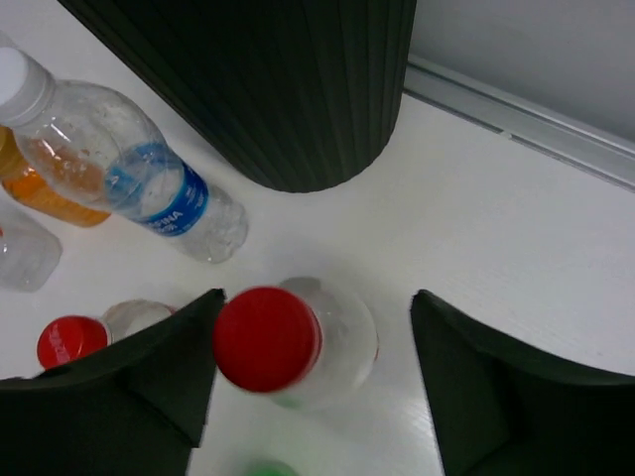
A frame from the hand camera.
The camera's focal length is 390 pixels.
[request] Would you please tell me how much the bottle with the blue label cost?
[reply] I'm sorry, but the price can't be told from this photo.
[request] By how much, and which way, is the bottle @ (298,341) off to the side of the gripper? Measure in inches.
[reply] The off-center distance of the bottle @ (298,341) from the gripper centerline is 0.2 inches left.
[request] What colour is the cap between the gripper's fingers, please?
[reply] It is red.
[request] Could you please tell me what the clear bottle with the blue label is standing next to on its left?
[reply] It is next to a container of orange liquid.
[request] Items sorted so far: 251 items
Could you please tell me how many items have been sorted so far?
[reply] 251 items
